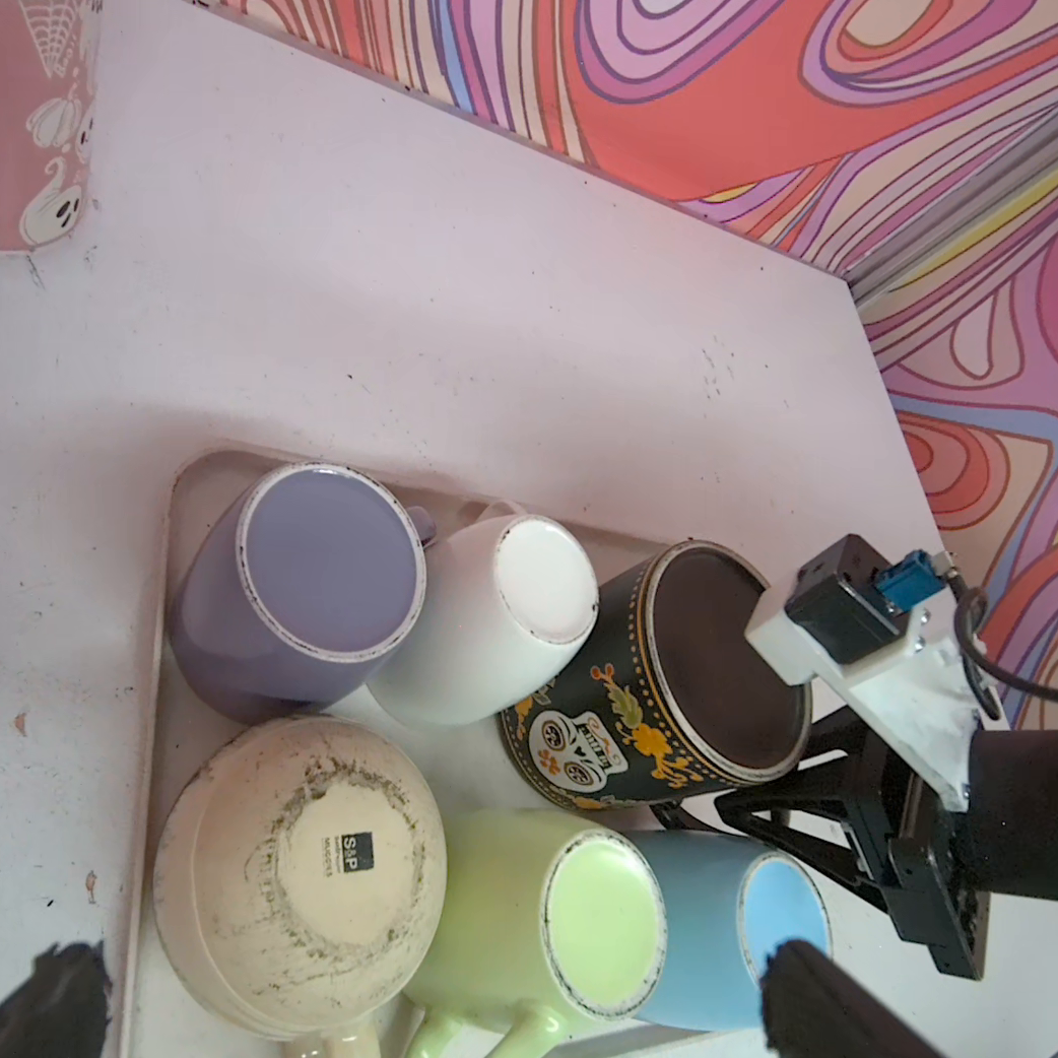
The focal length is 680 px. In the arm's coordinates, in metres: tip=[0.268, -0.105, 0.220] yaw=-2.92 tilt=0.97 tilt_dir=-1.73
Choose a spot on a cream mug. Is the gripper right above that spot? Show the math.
Cream mug: pixel (301, 876)
Where the gripper would land: (212, 951)
Error right in the picture ≈ 0.021 m
Error up in the picture ≈ 0.019 m
Picture right, in the arm's axes = (cos(yaw), sin(yaw)) = (cos(-2.92), sin(-2.92)) = (-0.976, -0.220)
Picture up, in the arm's axes = (-sin(yaw), cos(yaw)) = (0.220, -0.976)
Move = error right * picture right + error up * picture up = 0.021 * (-0.976, -0.220) + 0.019 * (0.220, -0.976) = (-0.016, -0.023) m
Goal = tip + move = (0.268, -0.105) + (-0.016, -0.023) = (0.252, -0.128) m
Length of the move = sqrt((-0.016)^2 + (-0.023)^2) = 0.028 m
Lined up (within 0.02 m)? 0.028 >= 0.02, so no
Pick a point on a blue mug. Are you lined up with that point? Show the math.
Blue mug: pixel (753, 927)
Where the gripper would land: (212, 951)
Error right in the picture ≈ 0.203 m
Error up in the picture ≈ 0.003 m
Picture right, in the arm's axes = (cos(yaw), sin(yaw)) = (cos(-2.92), sin(-2.92)) = (-0.976, -0.220)
Picture up, in the arm's axes = (-sin(yaw), cos(yaw)) = (0.220, -0.976)
Move = error right * picture right + error up * picture up = 0.203 * (-0.976, -0.220) + 0.003 * (0.220, -0.976) = (-0.197, -0.048) m
Goal = tip + move = (0.268, -0.105) + (-0.197, -0.048) = (0.071, -0.153) m
Length of the move = sqrt((-0.197)^2 + (-0.048)^2) = 0.203 m
Lined up (within 0.02 m)? 0.203 >= 0.02, so no
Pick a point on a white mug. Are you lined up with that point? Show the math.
White mug: pixel (512, 624)
Where the gripper would land: (212, 951)
Error right in the picture ≈ 0.093 m
Error up in the picture ≈ 0.103 m
Picture right, in the arm's axes = (cos(yaw), sin(yaw)) = (cos(-2.92), sin(-2.92)) = (-0.976, -0.220)
Picture up, in the arm's axes = (-sin(yaw), cos(yaw)) = (0.220, -0.976)
Move = error right * picture right + error up * picture up = 0.093 * (-0.976, -0.220) + 0.103 * (0.220, -0.976) = (-0.068, -0.121) m
Goal = tip + move = (0.268, -0.105) + (-0.068, -0.121) = (0.200, -0.226) m
Length of the move = sqrt((-0.068)^2 + (-0.121)^2) = 0.139 m
Lined up (within 0.02 m)? 0.139 >= 0.02, so no
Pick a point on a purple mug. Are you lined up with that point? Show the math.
Purple mug: pixel (301, 578)
Where the gripper would land: (212, 951)
Error right in the picture ≈ 0.014 m
Error up in the picture ≈ 0.110 m
Picture right, in the arm's axes = (cos(yaw), sin(yaw)) = (cos(-2.92), sin(-2.92)) = (-0.976, -0.220)
Picture up, in the arm's axes = (-sin(yaw), cos(yaw)) = (0.220, -0.976)
Move = error right * picture right + error up * picture up = 0.014 * (-0.976, -0.220) + 0.110 * (0.220, -0.976) = (0.011, -0.110) m
Goal = tip + move = (0.268, -0.105) + (0.011, -0.110) = (0.279, -0.215) m
Length of the move = sqrt(0.011^2 + (-0.110)^2) = 0.111 m
Lined up (within 0.02 m)? 0.111 >= 0.02, so no
